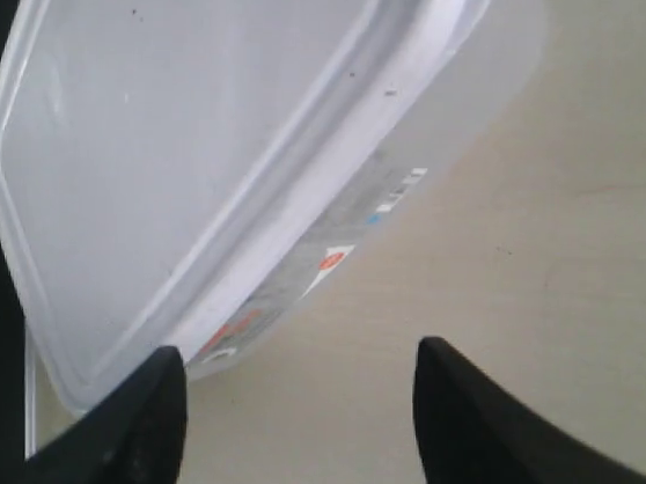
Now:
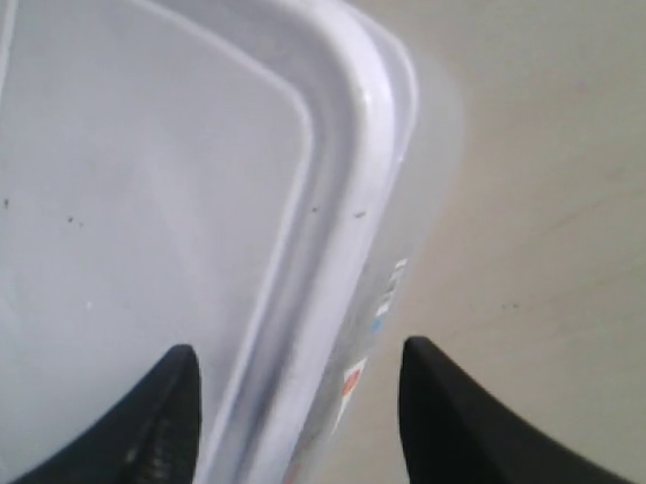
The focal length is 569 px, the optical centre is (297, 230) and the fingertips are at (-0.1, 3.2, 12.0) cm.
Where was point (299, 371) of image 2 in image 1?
[282, 218]
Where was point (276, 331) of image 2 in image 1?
[275, 178]
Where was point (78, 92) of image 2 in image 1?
out of view
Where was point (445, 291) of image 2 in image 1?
[449, 216]
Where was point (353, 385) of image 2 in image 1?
[333, 264]
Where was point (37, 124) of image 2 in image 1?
out of view
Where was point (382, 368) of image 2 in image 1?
[365, 265]
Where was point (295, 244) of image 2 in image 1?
[322, 104]
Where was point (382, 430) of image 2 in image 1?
[343, 315]
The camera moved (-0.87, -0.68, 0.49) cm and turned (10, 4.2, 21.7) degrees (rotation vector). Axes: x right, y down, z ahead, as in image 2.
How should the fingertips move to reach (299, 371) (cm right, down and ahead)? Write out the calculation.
Match in image 1: (282, 218)
Lens distortion: small
Corrected for the turn = (282, 218) rotated by (-10, -4.2, -21.7) degrees = (256, 330)
Parallax in x = 256 - 299 = -43 px
Pixels from centre = 256 - 297 = -41 px
Depth = (focal length * move right - pixels from centre * move ahead) / parallax = (569 * (-0.87) - (-41) * 0.49) / (-43) = (-495.03 - (-20.09)) / (-43) = -474.94 / (-43) = 11.0 cm
Right of the camera = (x - centre x) * depth / focal length = (299 - 297) * 11.0 / 569 = 0.0 cm
Down from the camera = (y - centre y) * depth / focal length = (371 - 230) * 11.0 / 569 = 2.7 cm
From the fingertips = (right, down, depth) - fingertips = (0.0, 2.7, 11.0) - (-0.1, 3.2, 12.0) = (0.1, -0.5, -1.0) cm
Between the fingers? yes
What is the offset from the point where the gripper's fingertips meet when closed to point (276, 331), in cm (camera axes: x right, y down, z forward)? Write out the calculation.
Match in image 1: (275, 178)
Lens distortion: small
Corrected for the turn = (275, 178) rotated by (-10, -4.2, -21.7) degrees = (235, 295)
Parallax in x = 235 - 276 = -41 px
Pixels from centre = 235 - 297 = -62 px
Depth = (focal length * move right - pixels from centre * move ahead) / parallax = (569 * (-0.87) - (-62) * 0.49) / (-41) = (-495.03 - (-30.38)) / (-41) = -464.65 / (-41) = 11.3 cm
Right of the camera = (x - centre x) * depth / focal length = (276 - 297) * 11.3 / 569 = -0.4 cm
Down from the camera = (y - centre y) * depth / focal length = (331 - 230) * 11.3 / 569 = 2.0 cm
From the fingertips = (right, down, depth) - fingertips = (-0.4, 2.0, 11.3) - (-0.1, 3.2, 12.0) = (-0.3, -1.2, -0.7) cm
Between the fingers? maybe
